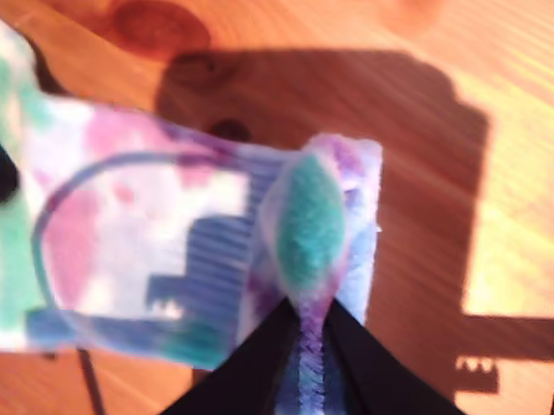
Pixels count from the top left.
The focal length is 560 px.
**Depth estimate for pixel (30, 349), please.**
7.6 in

**In the actual world, pixel (334, 131) is how far from pixel (193, 378)?**
3.6 in

**For this image, determine the depth of pixel (193, 378).**
7.4 in

**Between pixel (549, 151) and pixel (47, 332), how far is it?**
6.5 in

**What's the spatial distance between pixel (248, 65) and pixel (331, 97)?**
1.1 in

**I need to know if pixel (549, 151) is closer than 9 in to the camera. Write 1 for yes and 0 for no.**
1

